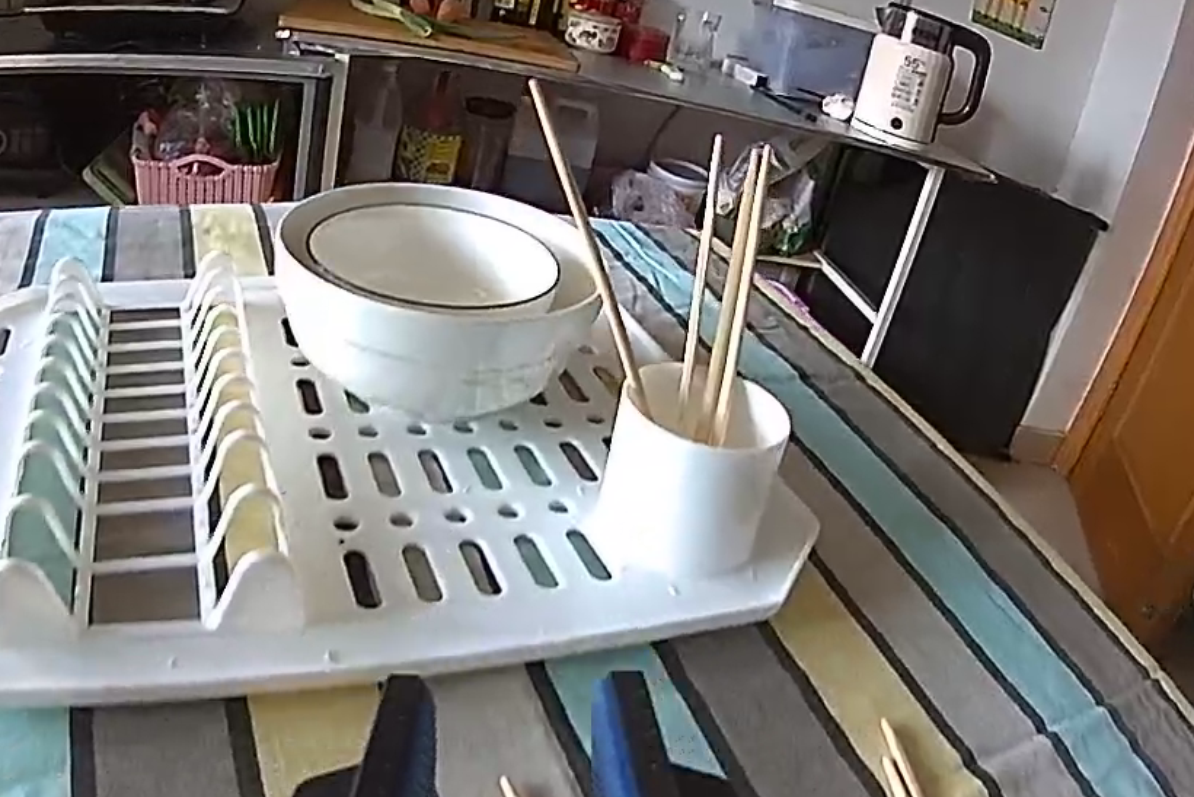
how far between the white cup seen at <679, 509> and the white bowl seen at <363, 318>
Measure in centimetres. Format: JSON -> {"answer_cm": 14.5}
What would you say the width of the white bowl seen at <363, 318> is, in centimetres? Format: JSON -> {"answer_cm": 13.4}
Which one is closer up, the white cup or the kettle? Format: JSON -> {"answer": "white cup"}
